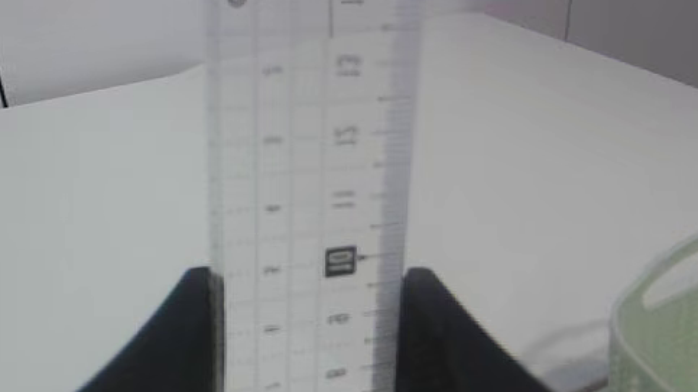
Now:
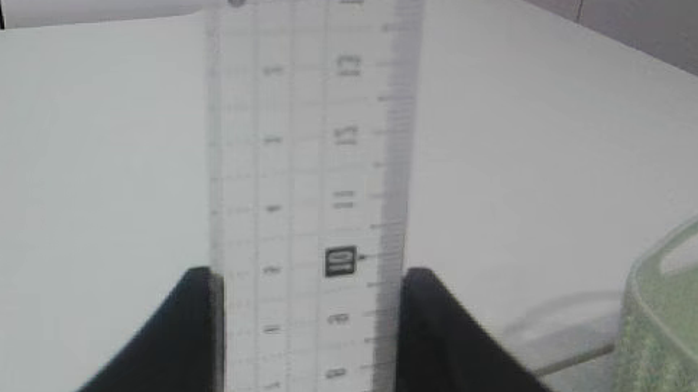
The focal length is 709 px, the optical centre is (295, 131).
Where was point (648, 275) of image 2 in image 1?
[630, 312]
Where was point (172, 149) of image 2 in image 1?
[174, 215]
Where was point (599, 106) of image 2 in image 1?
[590, 127]
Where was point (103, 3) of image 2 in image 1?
[99, 72]
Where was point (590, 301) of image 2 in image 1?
[592, 331]
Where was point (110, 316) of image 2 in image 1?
out of view
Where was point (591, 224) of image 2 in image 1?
[589, 251]
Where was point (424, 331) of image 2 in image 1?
on the gripper
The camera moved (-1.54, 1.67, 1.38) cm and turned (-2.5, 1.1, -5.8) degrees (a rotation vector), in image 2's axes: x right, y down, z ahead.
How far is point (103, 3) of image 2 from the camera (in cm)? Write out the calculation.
In image 1: (99, 72)
Lens distortion: small
With the camera's turn undone = (99, 72) rotated by (2.5, -1.1, 5.8) degrees = (92, 20)
Parallax in y = 20 - 3 = 17 px
Pixels from centre = 20 - 131 = -111 px
Depth = (focal length · move down - pixels from centre · move ahead) / parallax = (709 · 1.67 - (-111) · 1.38) / 17 = (1184.03 - (-153.18)) / 17 = 1337.21 / 17 = 78.7 cm
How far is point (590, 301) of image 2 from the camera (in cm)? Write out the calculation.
In image 1: (592, 331)
Lens distortion: small
With the camera's turn undone = (592, 331) rotated by (2.5, -1.1, 5.8) degrees = (553, 324)
Parallax in x = 553 - 590 = -37 px
Pixels from centre = 553 - 295 = 258 px
Depth = (focal length · move right - pixels from centre · move ahead) / parallax = (709 · (-1.54) - 258 · 1.38) / (-37) = (-1091.86 - 356.04) / (-37) = -1447.9 / (-37) = 39.1 cm
